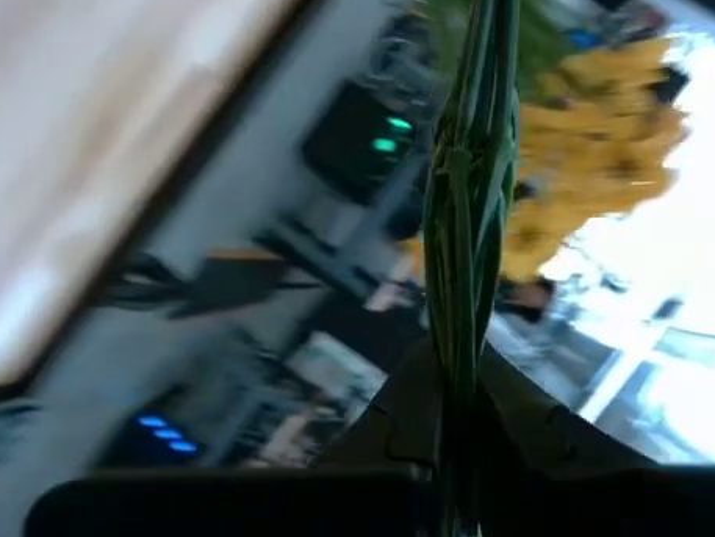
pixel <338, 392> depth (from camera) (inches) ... 145.9
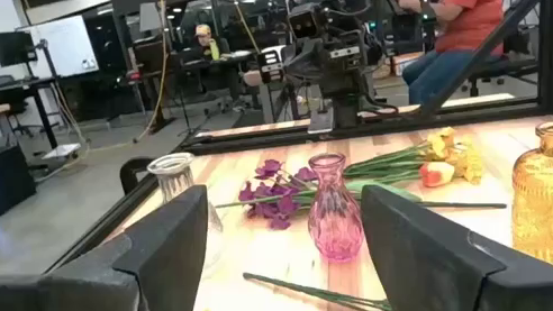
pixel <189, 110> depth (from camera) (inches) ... 187.2
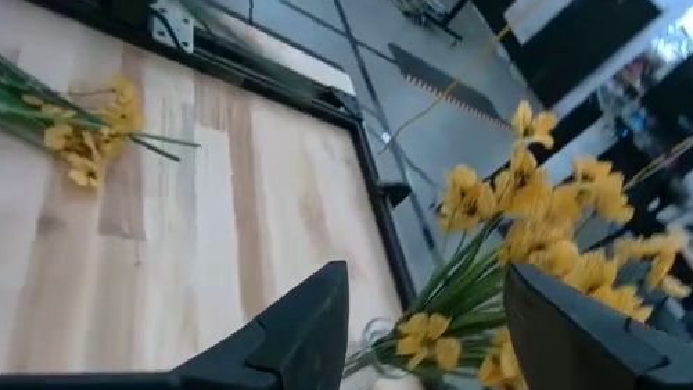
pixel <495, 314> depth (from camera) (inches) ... 10.1
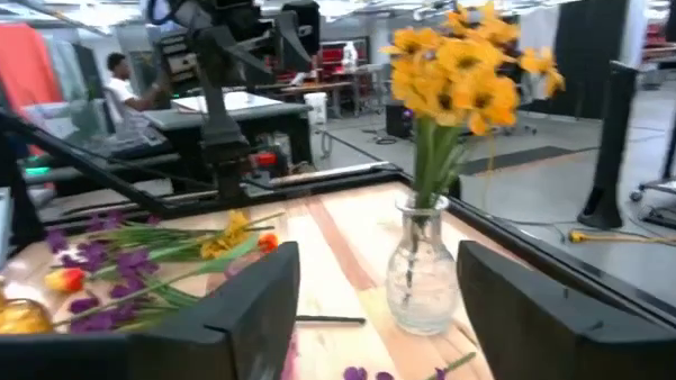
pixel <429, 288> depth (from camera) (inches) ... 13.3
